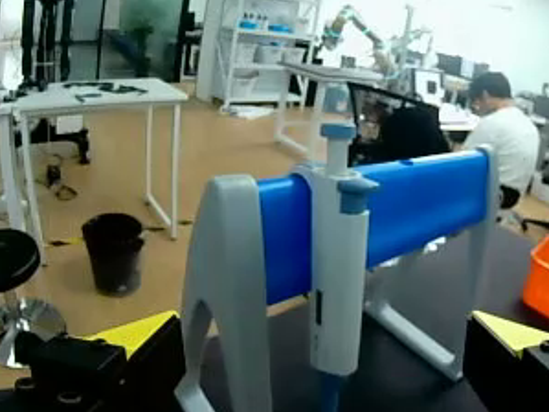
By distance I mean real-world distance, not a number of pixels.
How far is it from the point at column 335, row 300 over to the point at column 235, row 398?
8.5cm
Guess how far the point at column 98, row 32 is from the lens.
471.3cm
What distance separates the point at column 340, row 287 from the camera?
20.4cm
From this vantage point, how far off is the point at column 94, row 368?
7.0cm
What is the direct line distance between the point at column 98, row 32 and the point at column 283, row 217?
569.8cm
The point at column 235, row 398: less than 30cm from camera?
yes
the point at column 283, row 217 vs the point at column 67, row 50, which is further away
the point at column 67, row 50
